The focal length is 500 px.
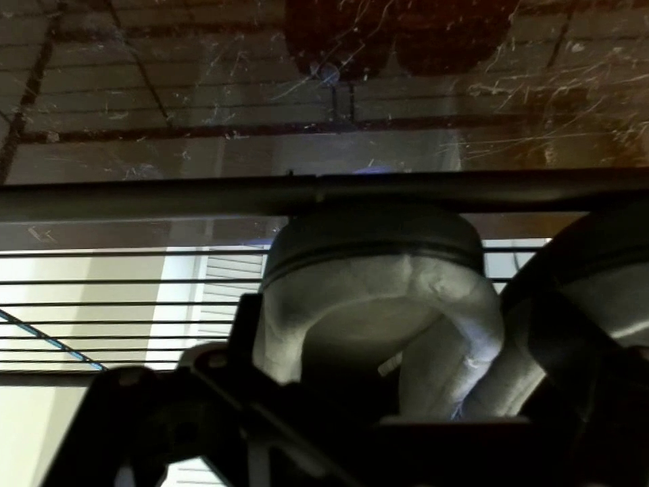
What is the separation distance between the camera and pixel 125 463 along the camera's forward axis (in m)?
0.081

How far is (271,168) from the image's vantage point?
420 mm

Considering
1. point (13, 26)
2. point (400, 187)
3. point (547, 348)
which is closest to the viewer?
point (547, 348)

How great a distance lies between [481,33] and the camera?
0.298 metres

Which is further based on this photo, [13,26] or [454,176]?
[13,26]

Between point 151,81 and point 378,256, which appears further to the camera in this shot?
point 151,81

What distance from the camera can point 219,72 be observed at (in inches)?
12.82

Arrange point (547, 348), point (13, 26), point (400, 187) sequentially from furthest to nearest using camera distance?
point (13, 26) > point (400, 187) > point (547, 348)

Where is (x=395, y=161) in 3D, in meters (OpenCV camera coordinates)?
(0.058, -0.067, 0.409)

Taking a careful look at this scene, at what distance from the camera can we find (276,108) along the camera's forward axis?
0.356 meters

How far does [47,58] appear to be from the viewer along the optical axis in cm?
31.4

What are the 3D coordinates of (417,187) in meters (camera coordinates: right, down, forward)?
(0.032, -0.019, 0.173)

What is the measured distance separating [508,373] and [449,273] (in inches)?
2.28

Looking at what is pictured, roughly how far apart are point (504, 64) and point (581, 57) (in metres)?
0.045

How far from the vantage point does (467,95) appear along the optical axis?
341 millimetres

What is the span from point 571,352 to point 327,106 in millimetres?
259

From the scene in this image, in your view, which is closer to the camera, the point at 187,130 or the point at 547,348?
the point at 547,348

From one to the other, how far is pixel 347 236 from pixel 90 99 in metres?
0.276

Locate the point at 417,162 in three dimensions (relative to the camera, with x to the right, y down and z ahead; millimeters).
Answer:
(76, -66, 408)

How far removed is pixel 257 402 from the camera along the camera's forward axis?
0.092m

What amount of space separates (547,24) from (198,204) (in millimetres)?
237

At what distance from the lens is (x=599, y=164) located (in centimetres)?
40.0
